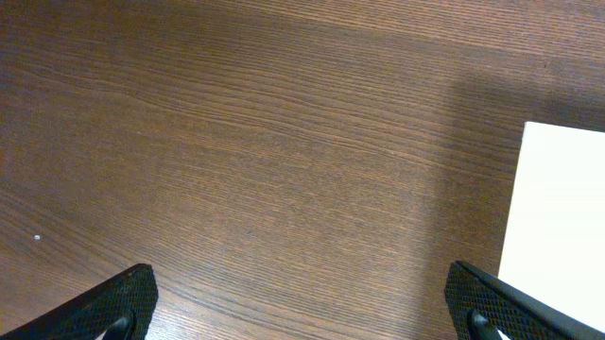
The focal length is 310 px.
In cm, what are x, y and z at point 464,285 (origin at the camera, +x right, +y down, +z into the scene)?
(4.5, 3.2, 8.5)

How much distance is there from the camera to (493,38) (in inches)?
9.80

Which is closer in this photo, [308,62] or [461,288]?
[461,288]

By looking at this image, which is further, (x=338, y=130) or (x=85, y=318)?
(x=338, y=130)

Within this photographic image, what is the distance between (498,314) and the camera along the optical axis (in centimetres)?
7.1

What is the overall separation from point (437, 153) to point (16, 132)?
0.41 m

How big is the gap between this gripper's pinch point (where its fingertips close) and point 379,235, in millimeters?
169

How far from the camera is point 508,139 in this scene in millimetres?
241

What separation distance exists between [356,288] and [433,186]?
10.4 cm

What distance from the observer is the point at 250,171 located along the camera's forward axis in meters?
0.27

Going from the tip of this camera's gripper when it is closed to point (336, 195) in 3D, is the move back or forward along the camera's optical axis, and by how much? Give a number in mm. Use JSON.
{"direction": "forward", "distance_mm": 164}

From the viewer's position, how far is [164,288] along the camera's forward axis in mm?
276

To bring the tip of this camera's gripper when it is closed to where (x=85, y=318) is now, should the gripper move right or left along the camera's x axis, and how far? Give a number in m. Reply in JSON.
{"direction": "left", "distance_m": 0.046}

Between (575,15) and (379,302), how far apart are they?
0.905 ft

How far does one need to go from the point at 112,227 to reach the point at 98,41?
0.19m

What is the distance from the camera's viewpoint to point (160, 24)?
299 mm

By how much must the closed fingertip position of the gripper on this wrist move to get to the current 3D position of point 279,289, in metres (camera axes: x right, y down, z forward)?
(-0.020, 0.067, 0.165)

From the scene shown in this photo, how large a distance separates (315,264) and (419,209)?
97mm

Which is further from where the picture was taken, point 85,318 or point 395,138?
point 395,138

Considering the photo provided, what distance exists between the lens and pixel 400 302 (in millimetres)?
244

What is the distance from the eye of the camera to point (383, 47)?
0.26 m

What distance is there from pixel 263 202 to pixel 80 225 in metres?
0.18

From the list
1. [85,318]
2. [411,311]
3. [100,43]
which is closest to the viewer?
[85,318]

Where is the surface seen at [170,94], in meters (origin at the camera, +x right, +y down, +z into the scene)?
(-0.126, -0.072, 0.291)

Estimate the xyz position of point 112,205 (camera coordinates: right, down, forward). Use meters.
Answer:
(-0.182, 0.033, 0.291)

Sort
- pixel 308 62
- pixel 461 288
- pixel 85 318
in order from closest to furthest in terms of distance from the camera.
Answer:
1. pixel 85 318
2. pixel 461 288
3. pixel 308 62

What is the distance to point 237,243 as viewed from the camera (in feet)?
0.88
